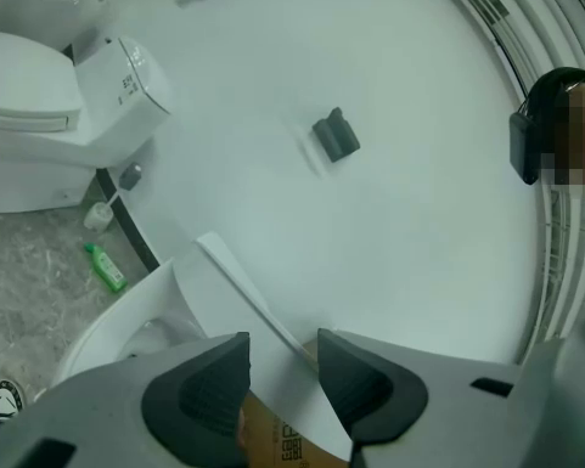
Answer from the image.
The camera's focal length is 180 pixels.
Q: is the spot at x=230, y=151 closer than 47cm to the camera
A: No
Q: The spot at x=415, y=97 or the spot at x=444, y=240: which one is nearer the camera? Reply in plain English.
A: That would be the spot at x=415, y=97.
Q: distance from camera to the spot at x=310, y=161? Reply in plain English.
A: Depth: 70.6cm.
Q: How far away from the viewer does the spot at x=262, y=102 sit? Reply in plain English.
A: I'd say 64.6cm.
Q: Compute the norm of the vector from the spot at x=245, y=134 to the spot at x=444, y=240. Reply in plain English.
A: Close to 105.5cm.
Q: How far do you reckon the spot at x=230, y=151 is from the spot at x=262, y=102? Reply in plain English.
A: About 23.6cm apart.
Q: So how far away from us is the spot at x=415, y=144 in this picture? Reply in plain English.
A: 69.6cm from the camera.
